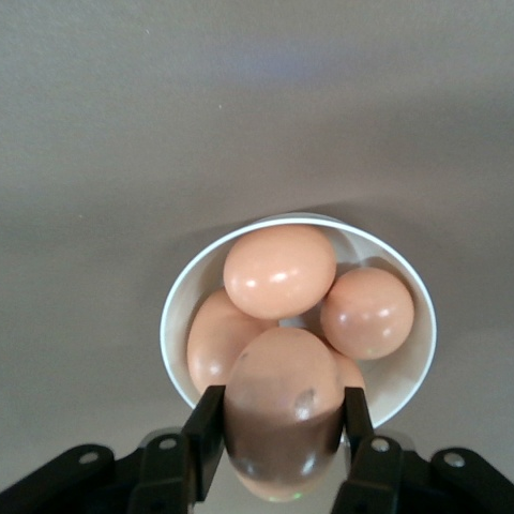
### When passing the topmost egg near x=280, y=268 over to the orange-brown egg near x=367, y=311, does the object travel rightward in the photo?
yes

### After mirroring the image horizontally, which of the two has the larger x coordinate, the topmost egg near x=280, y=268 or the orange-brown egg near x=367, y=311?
the topmost egg

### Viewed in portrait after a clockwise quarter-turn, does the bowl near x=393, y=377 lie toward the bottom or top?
bottom

